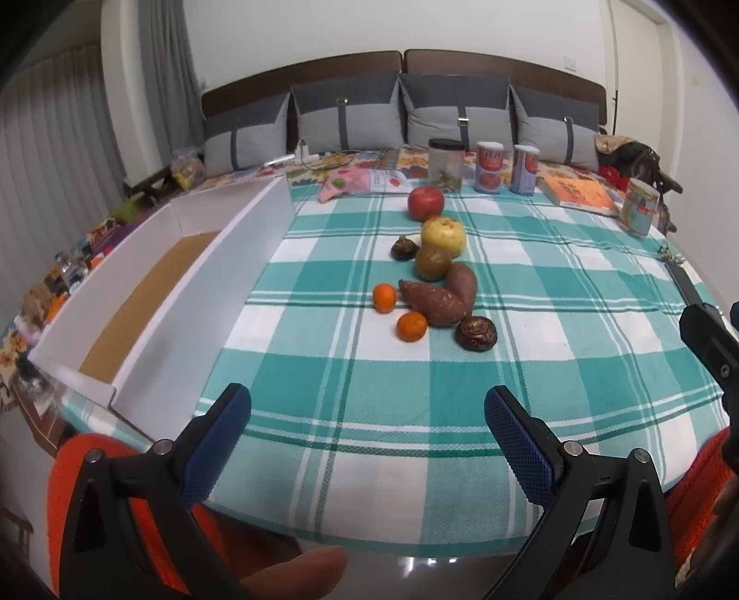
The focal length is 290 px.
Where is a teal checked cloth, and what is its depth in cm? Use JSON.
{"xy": [531, 323], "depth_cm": 29.5}
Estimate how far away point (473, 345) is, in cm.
27.2
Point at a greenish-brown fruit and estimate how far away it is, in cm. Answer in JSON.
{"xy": [432, 262], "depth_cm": 34.5}
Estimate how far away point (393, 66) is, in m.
1.106
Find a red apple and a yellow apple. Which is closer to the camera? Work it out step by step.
Red apple: at (426, 202), depth ~ 46.2 cm
Yellow apple: at (443, 236), depth ~ 37.4 cm
Compare the depths: 37.4 < 46.2
Closer to the camera: yellow apple
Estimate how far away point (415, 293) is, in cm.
31.1
